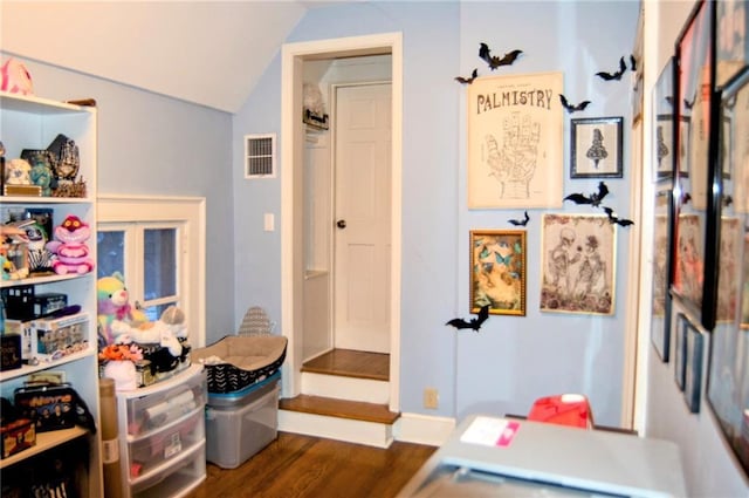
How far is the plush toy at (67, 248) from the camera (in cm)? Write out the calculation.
Edges: (70, 214), (70, 274)
Physical span ≈ 22.4 cm
Span in the image = 274 − 214 = 60 px
Focal length ≈ 610 px
Depth = focal length × physical span / span in the image = 610 × 22.4 / 60 = 227.7 cm
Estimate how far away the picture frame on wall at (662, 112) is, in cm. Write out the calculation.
Edges: (663, 68), (662, 181)
Physical span ≈ 28.9 cm
Span in the image = √((663 − 662)² + (181 − 68)²) = 113 px
Depth = focal length × physical span / span in the image = 610 × 28.9 / 113 = 156.0 cm
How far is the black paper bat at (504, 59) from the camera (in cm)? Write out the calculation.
Edges: (479, 45), (522, 53)
Physical span ≈ 21.7 cm
Span in the image = √((522 − 479)² + (53 − 45)²) = 44 px
Depth = focal length × physical span / span in the image = 610 × 21.7 / 44 = 300.8 cm
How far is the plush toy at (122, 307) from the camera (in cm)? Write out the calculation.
Edges: (106, 275), (135, 326)
Physical span ≈ 25.7 cm
Span in the image = √((135 − 106)² + (326 − 275)²) = 59 px
Depth = focal length × physical span / span in the image = 610 × 25.7 / 59 = 265.7 cm
